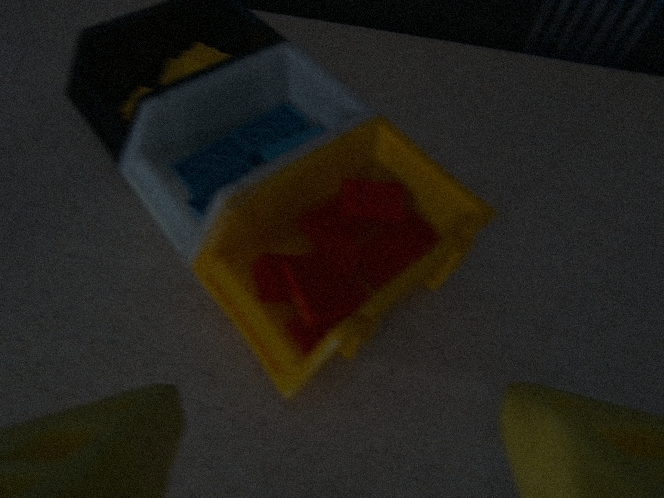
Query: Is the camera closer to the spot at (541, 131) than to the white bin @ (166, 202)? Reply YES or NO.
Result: NO
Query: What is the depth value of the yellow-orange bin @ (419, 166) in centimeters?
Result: About 30.0cm.
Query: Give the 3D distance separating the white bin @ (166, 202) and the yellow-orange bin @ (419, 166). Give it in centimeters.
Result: Looks like 19.4cm.
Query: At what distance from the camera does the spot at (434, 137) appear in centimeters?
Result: 41.7cm, roughly.
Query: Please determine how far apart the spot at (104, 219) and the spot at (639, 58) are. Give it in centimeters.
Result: Straight line: 62.2cm.
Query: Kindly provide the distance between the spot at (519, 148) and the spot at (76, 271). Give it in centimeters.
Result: 42.5cm
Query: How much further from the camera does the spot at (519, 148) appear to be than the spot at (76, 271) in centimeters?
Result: The gap is 8.8cm.
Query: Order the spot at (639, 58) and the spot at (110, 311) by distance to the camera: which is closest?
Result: Pretty sure it's the spot at (110, 311).
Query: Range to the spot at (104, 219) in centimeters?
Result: The depth is 35.2cm.
